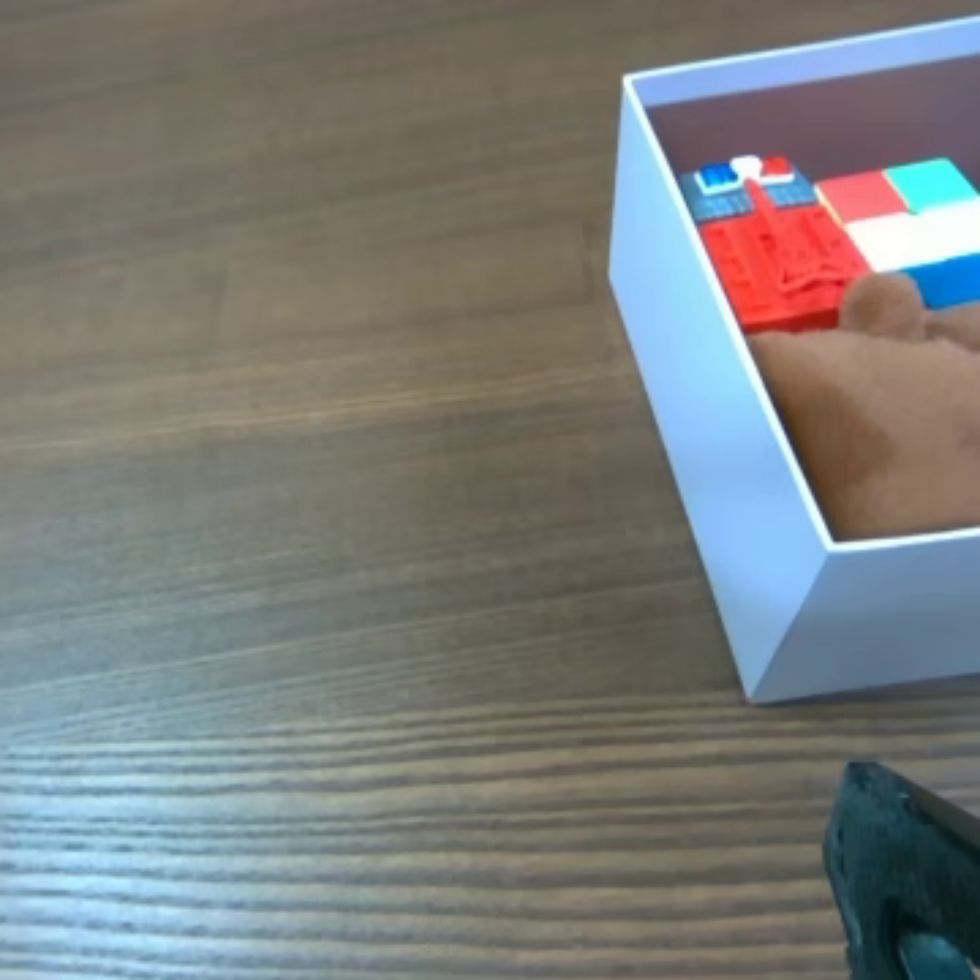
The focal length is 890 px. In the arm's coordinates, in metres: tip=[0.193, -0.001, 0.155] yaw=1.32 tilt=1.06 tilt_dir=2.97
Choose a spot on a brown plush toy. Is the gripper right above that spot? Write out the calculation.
Brown plush toy: at (937, 404)
Spot straight below the gripper: (488, 979)
Error right in the picture ≈ 0.125 m
Error up in the picture ≈ 0.122 m
Picture right, in the arm's axes = (cos(yaw), sin(yaw)) = (cos(1.32), sin(1.32)) = (0.248, 0.969)
Picture up, in the arm's axes = (-sin(yaw), cos(yaw)) = (-0.969, 0.248)
Move = error right × picture right + error up × picture up = 0.125 × (0.248, 0.969) + 0.122 × (-0.969, 0.248) = (-0.087, 0.151) m
Goal = tip + move = (0.193, -0.001) + (-0.087, 0.151) = (0.106, 0.150) m
Distance to move = √((-0.087)² + 0.151²) = 0.174 m
Lined up (within 0.02 m)? 0.174 ≥ 0.02, so no
